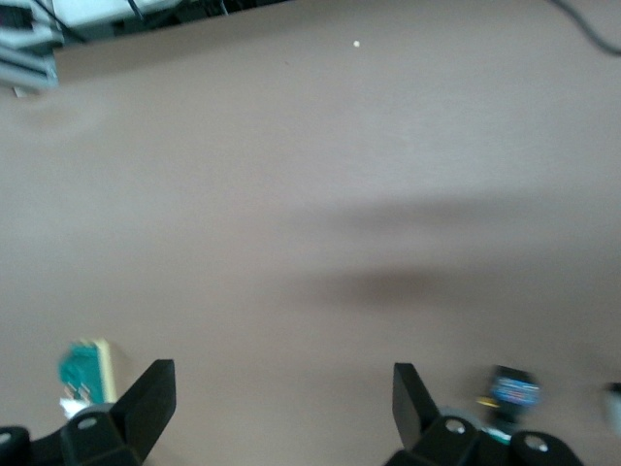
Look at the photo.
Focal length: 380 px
Input: In this picture, how far from the camera is the spot at (454,407)? Use a full sentence.
Output: From the viewpoint of this photo, the spot at (454,407) is 41.9 cm away.
Input: closest to cam between the spot at (99,249) and the spot at (494,80)? Use a full sentence.
Output: Measured from the camera, the closer of the spot at (99,249) and the spot at (494,80) is the spot at (494,80).
Input: ok so the spot at (40,284) and the spot at (600,307), which one is further away from the camera in this shot
Use a full sentence.
Output: Seen from the camera, of the spot at (40,284) and the spot at (600,307) the further one is the spot at (40,284).
